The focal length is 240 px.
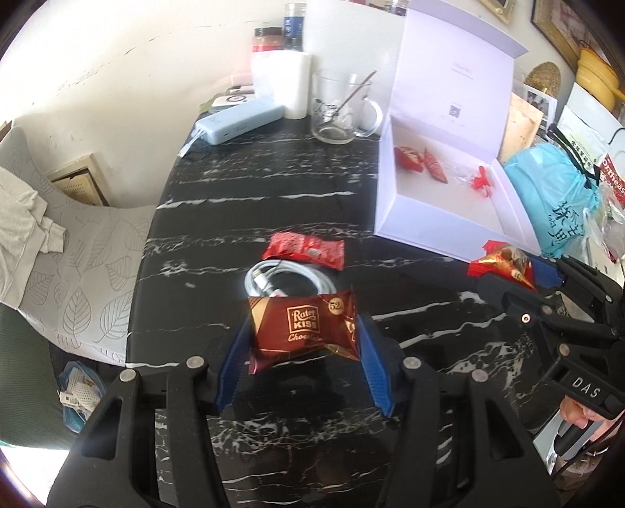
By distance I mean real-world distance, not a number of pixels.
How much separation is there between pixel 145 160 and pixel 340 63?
0.609m

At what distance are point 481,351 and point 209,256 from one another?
0.965 ft

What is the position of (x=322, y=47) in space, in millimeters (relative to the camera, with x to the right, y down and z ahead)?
(30, -346, 299)

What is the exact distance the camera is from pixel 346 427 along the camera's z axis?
0.146 m

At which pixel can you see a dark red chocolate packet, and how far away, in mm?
(309, 331), 113 mm

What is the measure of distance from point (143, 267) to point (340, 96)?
322mm

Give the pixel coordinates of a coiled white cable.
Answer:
[273, 281]

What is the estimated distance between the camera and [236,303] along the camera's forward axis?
19.9 centimetres

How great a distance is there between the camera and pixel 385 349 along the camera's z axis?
8.6cm

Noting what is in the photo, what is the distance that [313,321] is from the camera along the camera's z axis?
11.6 centimetres

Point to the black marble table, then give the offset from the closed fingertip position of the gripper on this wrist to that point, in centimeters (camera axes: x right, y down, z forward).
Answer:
[241, 176], offset (-8.2, -13.2, 16.3)

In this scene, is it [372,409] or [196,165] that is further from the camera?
[196,165]

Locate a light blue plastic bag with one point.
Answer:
(555, 195)

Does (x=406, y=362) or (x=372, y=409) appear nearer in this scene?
(x=406, y=362)

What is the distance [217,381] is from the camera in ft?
0.221

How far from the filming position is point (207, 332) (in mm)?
181

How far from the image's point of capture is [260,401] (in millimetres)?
154

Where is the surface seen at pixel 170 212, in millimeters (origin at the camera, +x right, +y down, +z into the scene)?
(-161, -46, 252)

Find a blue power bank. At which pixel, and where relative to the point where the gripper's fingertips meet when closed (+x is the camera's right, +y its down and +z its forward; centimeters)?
(238, 126), offset (-10.6, -23.5, 20.7)

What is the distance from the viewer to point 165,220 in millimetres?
245

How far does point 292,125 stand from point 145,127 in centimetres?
45.5

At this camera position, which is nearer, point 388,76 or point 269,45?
point 388,76

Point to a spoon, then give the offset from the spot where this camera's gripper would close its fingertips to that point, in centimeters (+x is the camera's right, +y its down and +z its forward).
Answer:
(352,95), offset (6.5, -25.0, 14.7)
